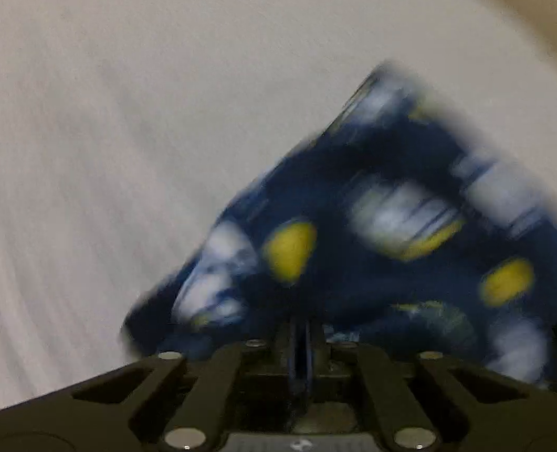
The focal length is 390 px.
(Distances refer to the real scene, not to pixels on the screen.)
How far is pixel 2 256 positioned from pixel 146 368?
214 mm

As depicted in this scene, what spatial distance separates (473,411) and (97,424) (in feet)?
0.239

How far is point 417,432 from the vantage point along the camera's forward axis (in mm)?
62

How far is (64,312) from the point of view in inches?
8.61

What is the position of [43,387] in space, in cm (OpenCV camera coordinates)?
(-13.4, 8.8, 18.7)

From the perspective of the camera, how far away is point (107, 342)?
0.215 metres

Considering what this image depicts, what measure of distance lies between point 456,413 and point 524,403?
15 mm

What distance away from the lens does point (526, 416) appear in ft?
0.201

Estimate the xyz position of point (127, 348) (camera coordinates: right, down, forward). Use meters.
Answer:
(-0.088, 0.069, 0.214)

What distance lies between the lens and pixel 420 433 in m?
0.062

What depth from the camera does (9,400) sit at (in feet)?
0.578

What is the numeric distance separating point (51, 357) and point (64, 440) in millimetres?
173

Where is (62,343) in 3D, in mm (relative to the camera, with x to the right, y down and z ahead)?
(-128, 66, 206)

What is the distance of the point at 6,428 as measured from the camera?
0.058 meters

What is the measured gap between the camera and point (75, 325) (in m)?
0.215

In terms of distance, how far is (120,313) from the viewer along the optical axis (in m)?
0.229
